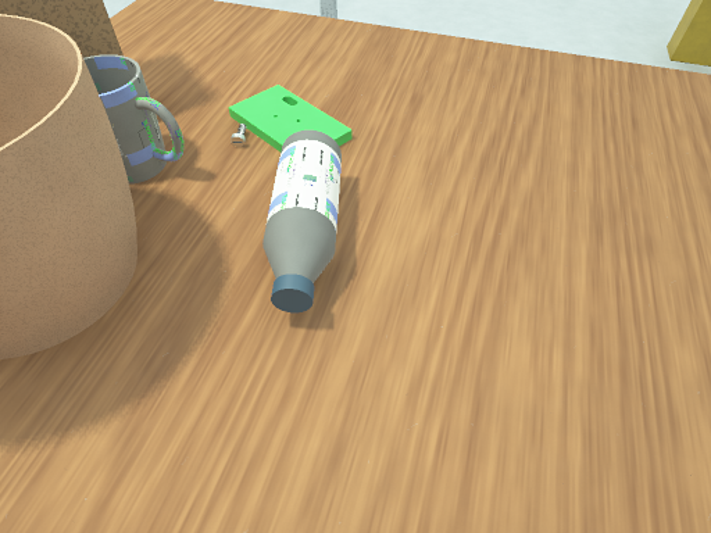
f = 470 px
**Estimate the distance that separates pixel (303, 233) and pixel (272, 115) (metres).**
0.22 meters

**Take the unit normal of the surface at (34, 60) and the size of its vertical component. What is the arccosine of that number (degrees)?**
89 degrees

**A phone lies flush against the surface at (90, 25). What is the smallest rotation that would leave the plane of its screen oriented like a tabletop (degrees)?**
90 degrees

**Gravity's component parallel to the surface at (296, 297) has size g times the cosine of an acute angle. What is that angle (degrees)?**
1 degree

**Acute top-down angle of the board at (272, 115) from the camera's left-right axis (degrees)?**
45 degrees

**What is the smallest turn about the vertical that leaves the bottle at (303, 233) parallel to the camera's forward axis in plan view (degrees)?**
0 degrees

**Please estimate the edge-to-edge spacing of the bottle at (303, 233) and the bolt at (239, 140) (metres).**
0.07 meters

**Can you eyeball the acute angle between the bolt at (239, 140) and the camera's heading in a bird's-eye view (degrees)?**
1 degree

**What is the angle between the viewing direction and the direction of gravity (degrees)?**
39 degrees

